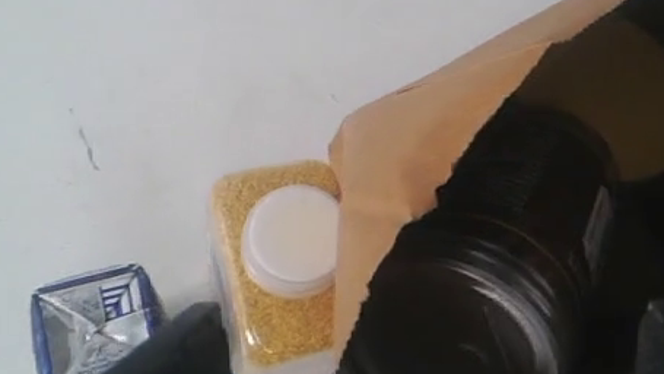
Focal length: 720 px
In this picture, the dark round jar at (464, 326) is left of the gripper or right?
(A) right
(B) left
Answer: (A)
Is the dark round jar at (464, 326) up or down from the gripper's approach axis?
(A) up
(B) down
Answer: (B)
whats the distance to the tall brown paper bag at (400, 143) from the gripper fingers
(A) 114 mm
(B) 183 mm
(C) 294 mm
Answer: (A)
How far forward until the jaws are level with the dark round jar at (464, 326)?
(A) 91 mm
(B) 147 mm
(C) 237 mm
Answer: (A)
